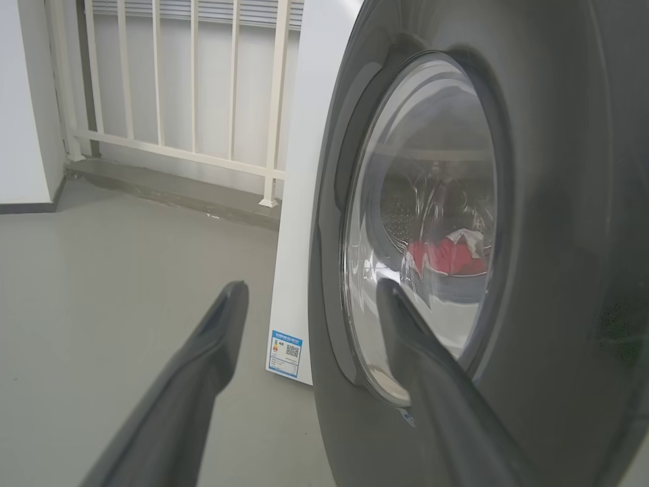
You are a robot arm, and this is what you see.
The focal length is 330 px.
- line length the white railing located at <195, 81> to pixel <232, 228> (m): 0.69
- pixel <84, 144> ↔ pixel <16, 72> distance (m): 0.69
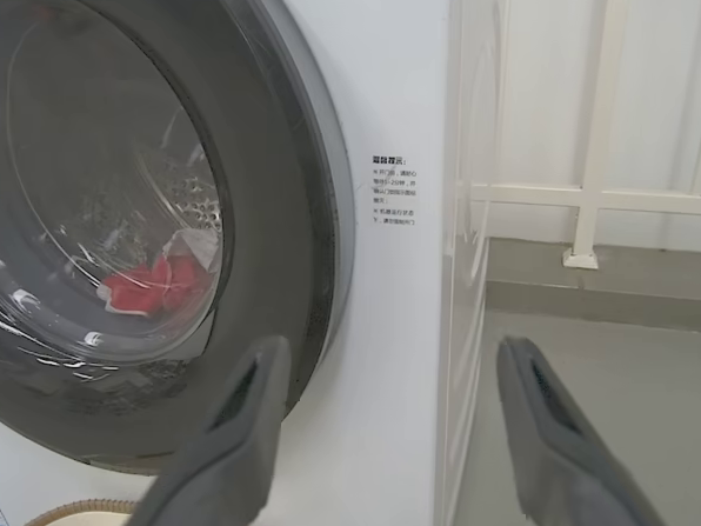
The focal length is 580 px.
- line length pixel <645, 268> to pixel <338, 167> (m): 1.16
- pixel <578, 357> ↔ pixel <493, 261> distance (m): 0.34
